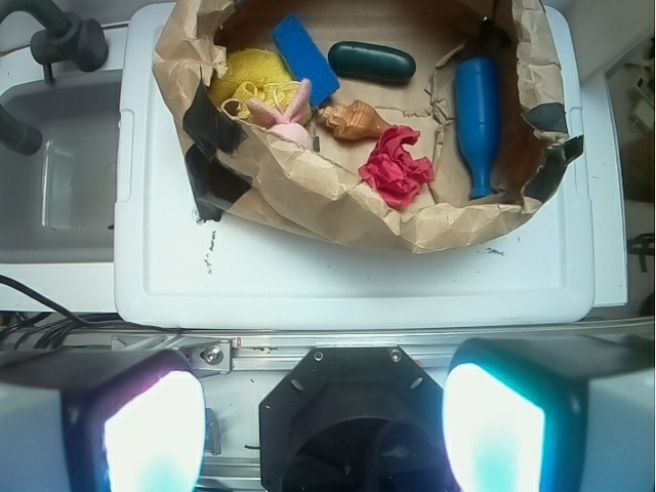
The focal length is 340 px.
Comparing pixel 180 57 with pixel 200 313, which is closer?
pixel 180 57

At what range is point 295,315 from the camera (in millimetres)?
289

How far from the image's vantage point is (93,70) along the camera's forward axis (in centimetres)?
34.5

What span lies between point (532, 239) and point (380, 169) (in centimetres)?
15.5

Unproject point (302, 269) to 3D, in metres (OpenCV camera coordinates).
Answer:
(-0.007, 0.015, 0.290)

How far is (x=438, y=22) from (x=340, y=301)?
26.2 centimetres

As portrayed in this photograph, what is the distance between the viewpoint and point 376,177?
26.3 centimetres

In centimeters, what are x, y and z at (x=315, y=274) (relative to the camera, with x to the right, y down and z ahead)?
(0.3, 2.0, 29.0)

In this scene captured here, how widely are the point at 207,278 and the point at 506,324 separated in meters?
0.27

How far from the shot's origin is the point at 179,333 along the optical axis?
11.90 inches

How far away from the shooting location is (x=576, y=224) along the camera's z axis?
290mm

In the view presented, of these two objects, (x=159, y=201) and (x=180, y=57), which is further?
(x=159, y=201)

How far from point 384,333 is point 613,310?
8.65 inches

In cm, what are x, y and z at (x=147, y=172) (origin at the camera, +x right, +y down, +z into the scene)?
(-14.9, -7.1, 30.1)

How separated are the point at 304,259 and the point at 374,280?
62mm

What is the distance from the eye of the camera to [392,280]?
289 millimetres

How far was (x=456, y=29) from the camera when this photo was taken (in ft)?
0.93

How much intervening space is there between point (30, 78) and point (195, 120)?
0.34m

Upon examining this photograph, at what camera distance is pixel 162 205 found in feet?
0.97

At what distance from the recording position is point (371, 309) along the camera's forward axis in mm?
288
